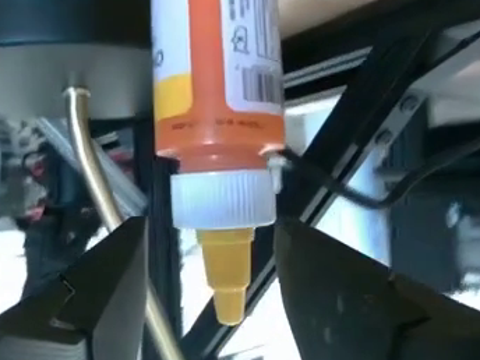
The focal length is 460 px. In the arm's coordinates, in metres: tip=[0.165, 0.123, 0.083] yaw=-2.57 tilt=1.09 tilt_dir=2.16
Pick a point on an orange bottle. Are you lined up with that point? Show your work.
Orange bottle: at (215, 11)
Going straight down, the gripper lands at: (216, 112)
Offset right in the image ≈ 0.001 m
Offset up in the image ≈ -0.001 m
Image right, in the arm's axes = (cos(yaw), sin(yaw)) = (cos(-2.57), sin(-2.57)) = (-0.841, -0.541)
Image up, in the arm's axes = (-sin(yaw), cos(yaw)) = (0.541, -0.841)
Move = offset right * image right + offset up * image up = 0.001 * (-0.841, -0.541) + (-0.001) * (0.541, -0.841) = (-0.001, 0.000) m
New position = tip + move = (0.165, 0.123) + (-0.001, 0.000) = (0.164, 0.123) m
Distance to move = sqrt((-0.001)^2 + 0.000^2) = 0.001 m
Lined up (within 0.02 m)? 0.001 < 0.02, so yes
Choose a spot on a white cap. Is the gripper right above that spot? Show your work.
White cap: at (222, 200)
Going straight down, the gripper lands at: (216, 112)
Offset right in the image ≈ 0.001 m
Offset up in the image ≈ -0.004 m
Image right, in the arm's axes = (cos(yaw), sin(yaw)) = (cos(-2.57), sin(-2.57)) = (-0.841, -0.541)
Image up, in the arm's axes = (-sin(yaw), cos(yaw)) = (0.541, -0.841)
Move = offset right * image right + offset up * image up = 0.001 * (-0.841, -0.541) + (-0.004) * (0.541, -0.841) = (-0.003, 0.003) m
New position = tip + move = (0.165, 0.123) + (-0.003, 0.003) = (0.162, 0.126) m
Distance to move = sqrt((-0.003)^2 + 0.003^2) = 0.004 m
Lined up (within 0.02 m)? 0.004 < 0.02, so yes
